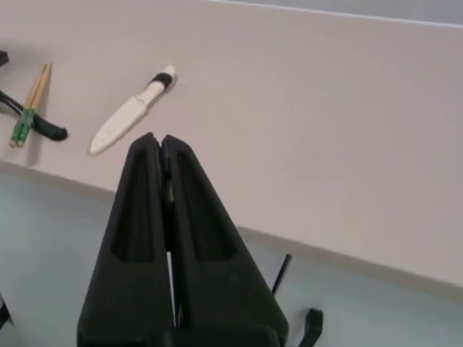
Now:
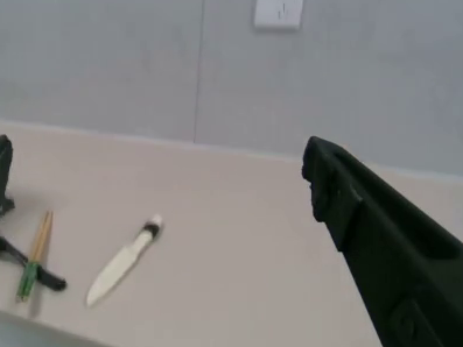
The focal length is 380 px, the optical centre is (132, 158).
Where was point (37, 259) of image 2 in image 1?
[34, 107]
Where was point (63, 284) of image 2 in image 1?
[64, 133]
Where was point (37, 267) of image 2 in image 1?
[34, 115]
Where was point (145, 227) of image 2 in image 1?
[155, 78]
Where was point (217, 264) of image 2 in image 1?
[237, 116]
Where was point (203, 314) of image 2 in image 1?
[221, 163]
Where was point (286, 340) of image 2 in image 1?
[313, 188]
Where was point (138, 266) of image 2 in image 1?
[147, 116]
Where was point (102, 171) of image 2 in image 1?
[106, 25]
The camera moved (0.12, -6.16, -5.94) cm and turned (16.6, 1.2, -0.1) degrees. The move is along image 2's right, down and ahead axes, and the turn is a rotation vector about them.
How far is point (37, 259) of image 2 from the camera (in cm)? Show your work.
In image 1: (34, 107)
Lens distortion: small
With the camera's turn undone = (34, 107) rotated by (-16.6, -1.2, 0.1) degrees = (25, 218)
Shift in y = 218 − 259 = -41 px
Pixels from centre = 218 − 158 = 60 px
Depth = (focal length × move down − pixels from centre × move ahead) / shift = (380 × (-6.16) − 60 × (-5.94)) / (-41) = (-2340.8 − (-356.4)) / (-41) = -1984.4 / (-41) = 48.4 cm
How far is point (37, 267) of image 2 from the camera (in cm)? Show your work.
In image 1: (34, 115)
Lens distortion: small
With the camera's turn undone = (34, 115) rotated by (-16.6, -1.2, 0.1) degrees = (24, 226)
Shift in y = 226 − 267 = -41 px
Pixels from centre = 226 − 158 = 68 px
Depth = (focal length × move down − pixels from centre × move ahead) / shift = (380 × (-6.16) − 68 × (-5.94)) / (-41) = (-2340.8 − (-403.92)) / (-41) = -1936.88 / (-41) = 47.2 cm
